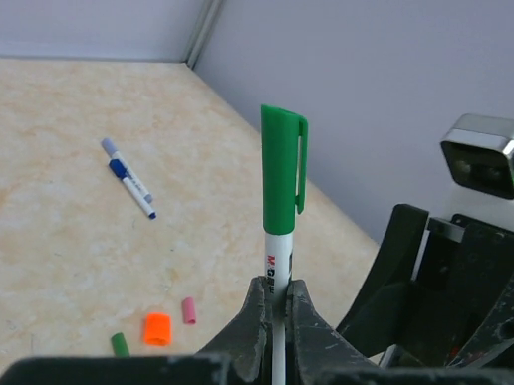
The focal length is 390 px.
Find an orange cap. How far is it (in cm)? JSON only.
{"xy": [158, 322], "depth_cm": 41.3}
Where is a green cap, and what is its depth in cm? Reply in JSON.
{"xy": [285, 126], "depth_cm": 11.4}
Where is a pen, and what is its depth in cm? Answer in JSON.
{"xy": [117, 166], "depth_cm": 53.2}
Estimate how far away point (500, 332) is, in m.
0.193
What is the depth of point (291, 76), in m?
0.818
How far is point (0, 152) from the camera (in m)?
0.461
